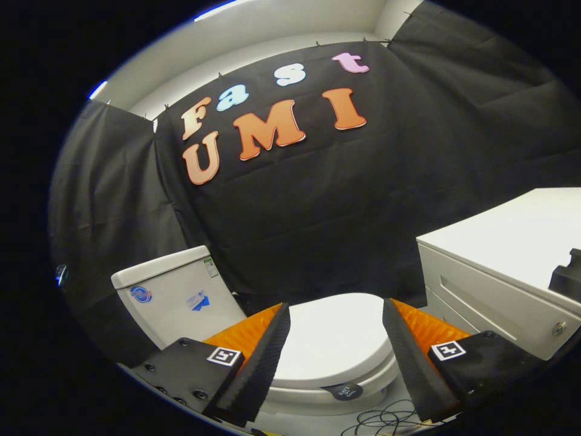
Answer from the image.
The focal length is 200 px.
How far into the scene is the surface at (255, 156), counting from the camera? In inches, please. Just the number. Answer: 45.3
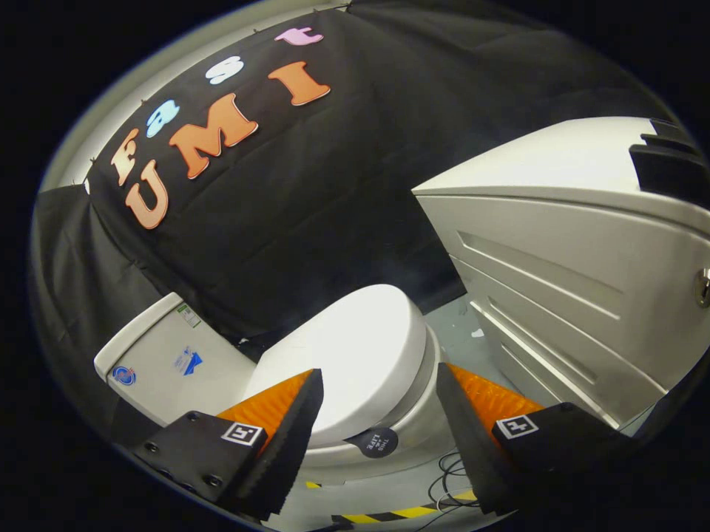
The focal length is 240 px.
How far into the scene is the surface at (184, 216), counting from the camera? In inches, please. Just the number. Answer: 38.6
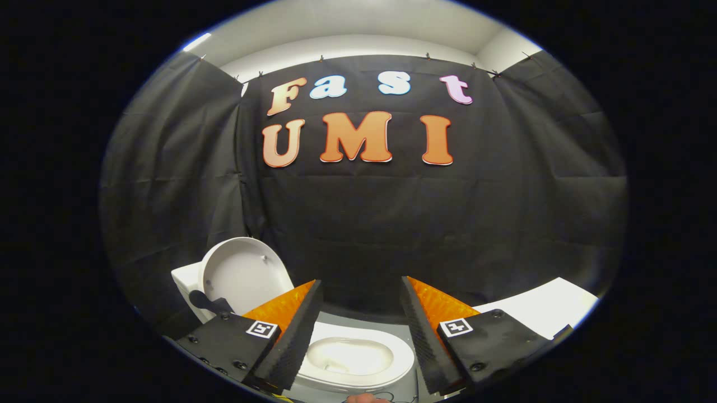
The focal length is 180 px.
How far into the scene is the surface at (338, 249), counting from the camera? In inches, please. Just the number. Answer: 43.6
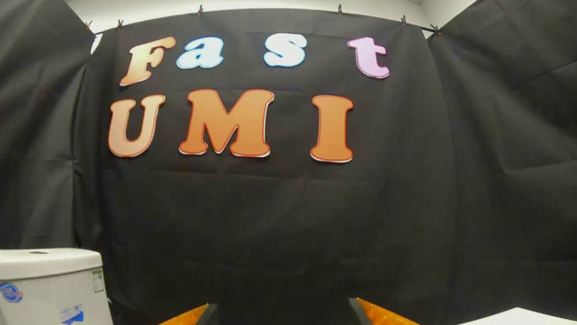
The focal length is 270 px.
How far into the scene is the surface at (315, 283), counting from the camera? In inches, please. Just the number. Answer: 40.5
